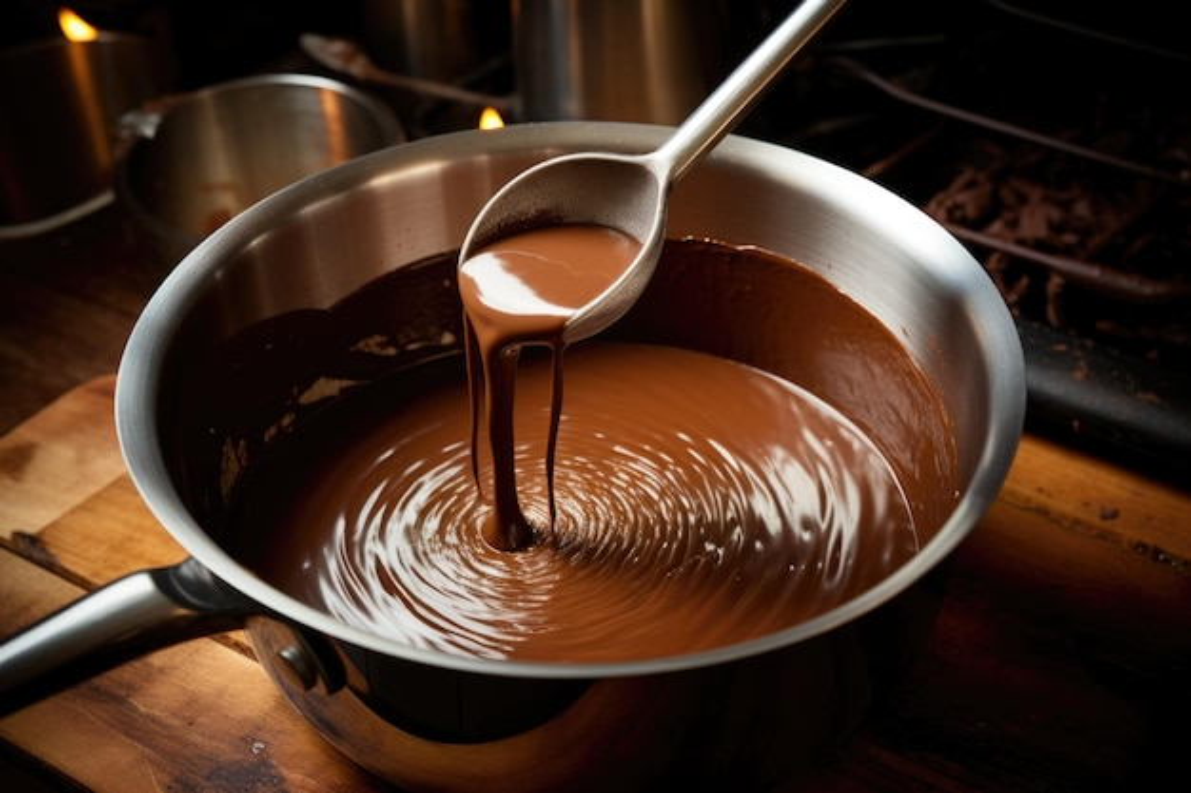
The spoon bowl @ <586, 204> and the pot in background @ <238, 151>: which of them is farther from the lens?
(1) the spoon bowl (2) the pot in background
(2) the pot in background
Jaw opening for the spoon bowl @ <586, 204>?
(1) 4.5 centimetres (2) 8.3 centimetres
(1) 4.5 centimetres
